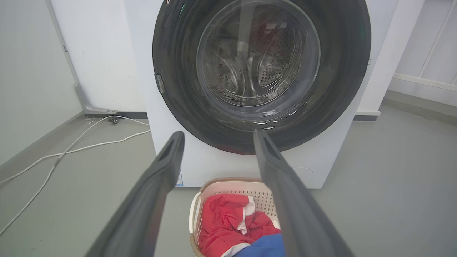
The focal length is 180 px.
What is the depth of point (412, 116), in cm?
122.6
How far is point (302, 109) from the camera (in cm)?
46.9
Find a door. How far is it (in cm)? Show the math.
Pixel: (171, 54)
Opposite edges: (155, 77), (362, 77)
Apparent size = 362 − 155 = 207 px
Actual size ≈ 48.6 cm
Depth = focal length × actual size / apparent size = 180 × 48.6 / 207 = 42.3 cm
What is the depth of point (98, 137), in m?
1.010
